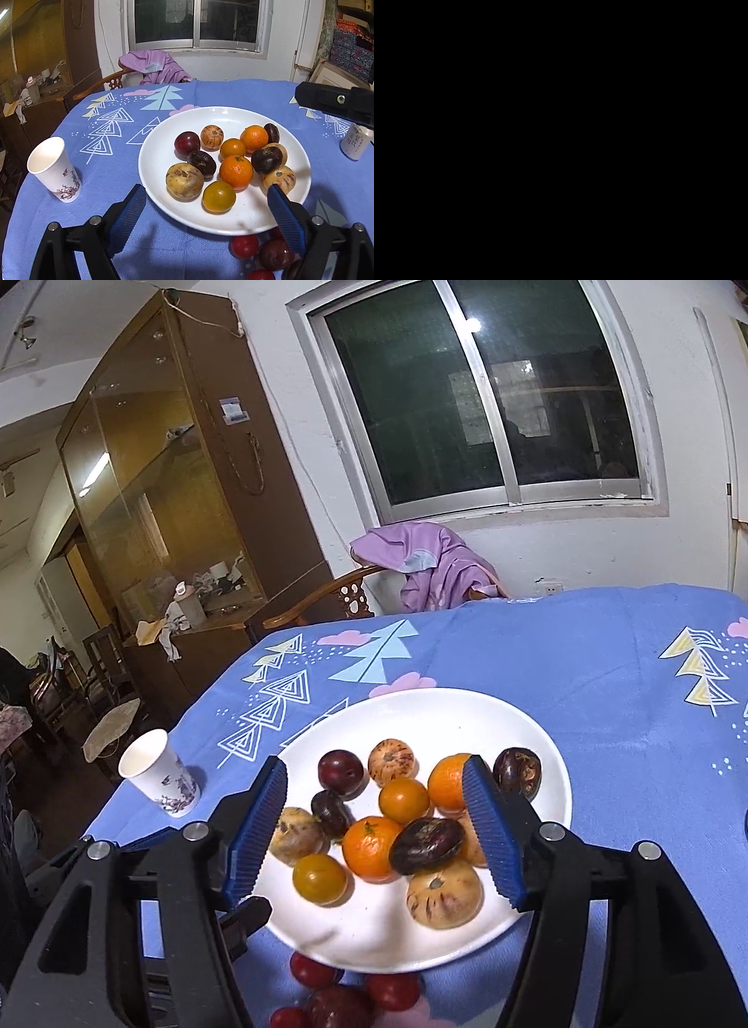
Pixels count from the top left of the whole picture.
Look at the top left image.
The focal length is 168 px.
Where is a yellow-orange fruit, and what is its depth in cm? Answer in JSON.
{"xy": [219, 196], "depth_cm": 17.6}
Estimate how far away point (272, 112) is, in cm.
40.0
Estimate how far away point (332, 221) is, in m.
0.176
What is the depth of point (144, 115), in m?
0.366
